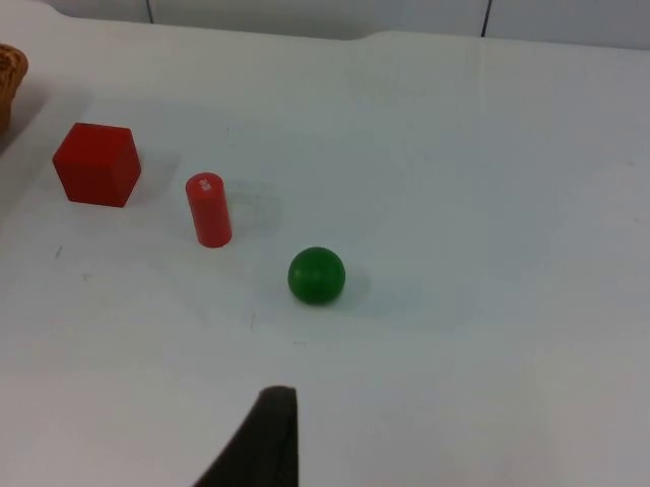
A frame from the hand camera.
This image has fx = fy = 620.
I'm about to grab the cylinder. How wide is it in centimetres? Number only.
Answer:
3.0
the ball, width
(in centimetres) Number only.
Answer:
4.3
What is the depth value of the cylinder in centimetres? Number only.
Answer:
47.7
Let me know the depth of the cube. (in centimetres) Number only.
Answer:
50.4
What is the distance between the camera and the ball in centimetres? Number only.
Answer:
45.1
